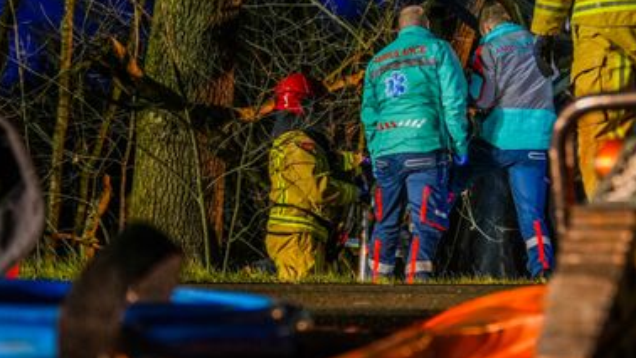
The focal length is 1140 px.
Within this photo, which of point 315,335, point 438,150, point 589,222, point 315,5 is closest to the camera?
point 589,222

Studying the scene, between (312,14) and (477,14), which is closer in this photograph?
(477,14)

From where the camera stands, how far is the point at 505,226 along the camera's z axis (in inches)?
353

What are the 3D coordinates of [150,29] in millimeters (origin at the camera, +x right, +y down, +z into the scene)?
(-1367, -1226, 9358)

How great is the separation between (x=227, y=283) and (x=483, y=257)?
10.7ft

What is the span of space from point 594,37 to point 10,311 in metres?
3.51

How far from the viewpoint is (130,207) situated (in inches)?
371

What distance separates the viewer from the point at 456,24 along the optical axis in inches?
387

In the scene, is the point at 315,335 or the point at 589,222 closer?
the point at 589,222

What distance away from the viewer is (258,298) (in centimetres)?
248

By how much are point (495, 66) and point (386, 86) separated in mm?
812

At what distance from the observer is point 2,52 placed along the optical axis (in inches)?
437

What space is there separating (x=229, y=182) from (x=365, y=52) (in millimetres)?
1655

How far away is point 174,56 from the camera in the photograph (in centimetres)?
906

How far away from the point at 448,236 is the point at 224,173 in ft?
6.59

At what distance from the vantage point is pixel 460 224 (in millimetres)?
9486

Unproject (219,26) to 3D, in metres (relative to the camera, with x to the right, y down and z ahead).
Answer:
(-0.79, -1.23, 9.18)

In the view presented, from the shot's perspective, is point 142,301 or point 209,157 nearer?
point 142,301

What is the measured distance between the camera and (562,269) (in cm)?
189

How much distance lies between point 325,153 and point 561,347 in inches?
293

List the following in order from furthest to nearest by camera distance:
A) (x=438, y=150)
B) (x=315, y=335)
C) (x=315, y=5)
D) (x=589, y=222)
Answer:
(x=315, y=5)
(x=438, y=150)
(x=315, y=335)
(x=589, y=222)

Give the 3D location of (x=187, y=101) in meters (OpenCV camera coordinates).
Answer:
(-1.03, -0.62, 9.10)

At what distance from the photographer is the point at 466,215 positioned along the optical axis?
9.32 meters
